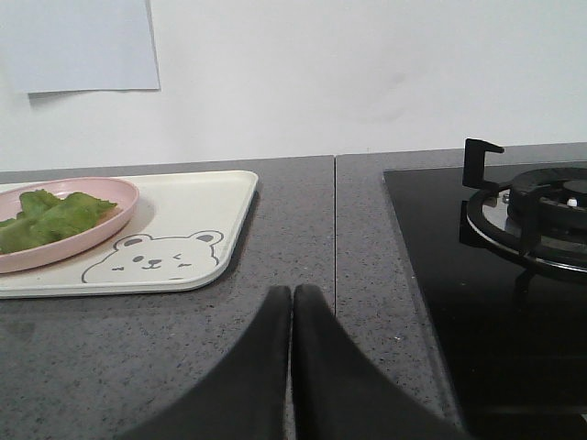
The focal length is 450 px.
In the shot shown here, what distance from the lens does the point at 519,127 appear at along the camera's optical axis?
648 mm

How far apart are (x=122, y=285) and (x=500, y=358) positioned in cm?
26.4

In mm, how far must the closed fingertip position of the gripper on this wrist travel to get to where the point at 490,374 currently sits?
177

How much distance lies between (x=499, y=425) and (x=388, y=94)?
1.641 feet

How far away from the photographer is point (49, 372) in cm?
28.2

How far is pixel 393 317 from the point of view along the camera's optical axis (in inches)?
12.10

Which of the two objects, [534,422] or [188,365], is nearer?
[534,422]

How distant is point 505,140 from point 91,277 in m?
0.566

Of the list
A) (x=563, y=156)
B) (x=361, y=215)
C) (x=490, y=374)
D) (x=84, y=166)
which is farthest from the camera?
(x=84, y=166)

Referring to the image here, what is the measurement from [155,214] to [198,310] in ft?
0.665

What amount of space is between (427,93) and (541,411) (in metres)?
0.493

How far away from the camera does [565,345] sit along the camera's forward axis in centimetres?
26.4

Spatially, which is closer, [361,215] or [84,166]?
[361,215]

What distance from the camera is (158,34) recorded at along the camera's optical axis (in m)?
0.633

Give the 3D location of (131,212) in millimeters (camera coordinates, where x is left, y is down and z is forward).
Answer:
(164, 7, 464)

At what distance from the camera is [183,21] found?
2.050 feet

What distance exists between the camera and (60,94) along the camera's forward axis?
0.674m

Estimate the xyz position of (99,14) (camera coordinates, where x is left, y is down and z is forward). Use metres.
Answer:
(0.262, -0.260, 0.620)

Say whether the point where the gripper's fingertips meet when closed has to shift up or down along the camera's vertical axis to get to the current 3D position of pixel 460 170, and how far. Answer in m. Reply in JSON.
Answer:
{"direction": "up", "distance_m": 0.074}

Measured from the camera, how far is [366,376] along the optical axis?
7.6 centimetres

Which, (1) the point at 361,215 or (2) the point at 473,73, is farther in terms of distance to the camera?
(2) the point at 473,73

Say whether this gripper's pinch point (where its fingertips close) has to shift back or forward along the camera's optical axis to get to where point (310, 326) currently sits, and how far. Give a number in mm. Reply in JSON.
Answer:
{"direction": "back", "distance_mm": 27}

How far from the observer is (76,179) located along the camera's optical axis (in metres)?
0.549

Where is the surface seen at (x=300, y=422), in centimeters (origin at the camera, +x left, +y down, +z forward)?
(-0.1, 4.2, 8.8)

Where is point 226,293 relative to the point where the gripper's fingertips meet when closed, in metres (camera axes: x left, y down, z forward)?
(0.052, 0.037, 0.228)

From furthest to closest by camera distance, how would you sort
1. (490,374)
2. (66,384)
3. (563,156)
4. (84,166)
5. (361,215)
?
(84,166)
(563,156)
(361,215)
(66,384)
(490,374)
